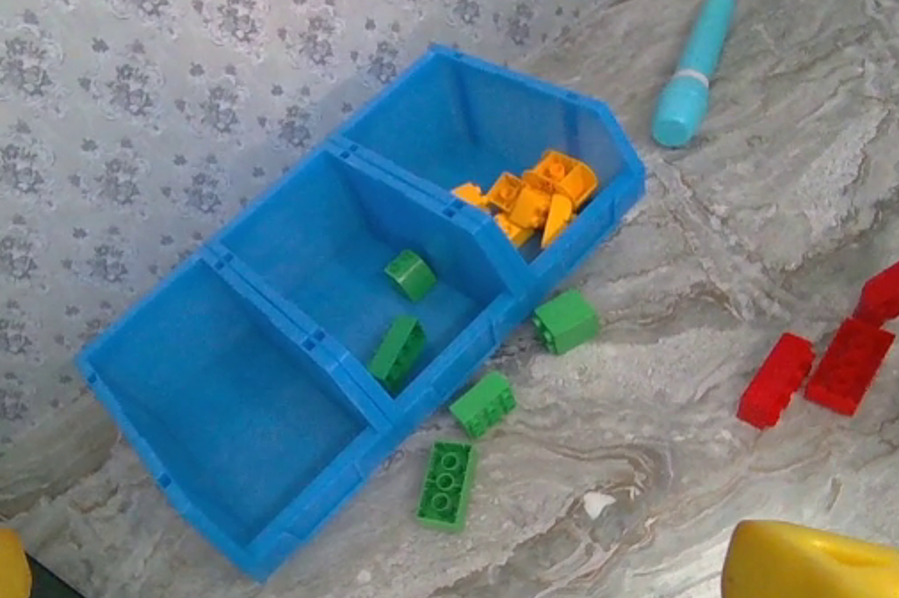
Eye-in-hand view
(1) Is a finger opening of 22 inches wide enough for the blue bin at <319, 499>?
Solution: Yes.
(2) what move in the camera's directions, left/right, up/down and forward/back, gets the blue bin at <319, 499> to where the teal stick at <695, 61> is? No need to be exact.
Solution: 14 inches to the right, then 15 inches up, then 6 inches forward.
